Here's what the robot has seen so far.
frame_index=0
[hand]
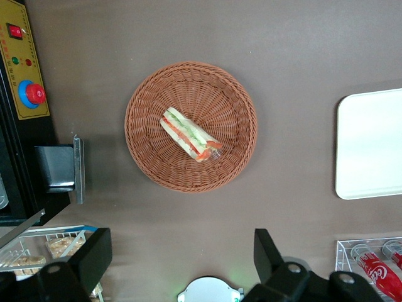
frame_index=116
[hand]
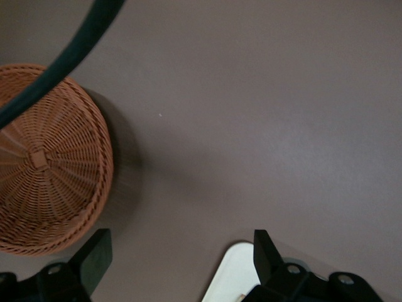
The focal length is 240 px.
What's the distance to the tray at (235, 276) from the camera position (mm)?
The camera is 388 millimeters from the tray at (235, 276).

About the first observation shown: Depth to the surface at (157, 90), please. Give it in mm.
Somewhere near 548 millimeters.

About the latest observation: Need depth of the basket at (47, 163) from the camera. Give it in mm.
402 millimeters.

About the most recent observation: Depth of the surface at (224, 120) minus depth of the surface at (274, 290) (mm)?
It's 297 millimeters farther away.

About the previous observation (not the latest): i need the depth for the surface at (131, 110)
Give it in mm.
Maybe 530 millimeters.

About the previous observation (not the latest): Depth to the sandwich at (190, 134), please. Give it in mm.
Its depth is about 495 millimeters.

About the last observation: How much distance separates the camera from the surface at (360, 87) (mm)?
The surface at (360, 87) sits about 358 millimeters away.

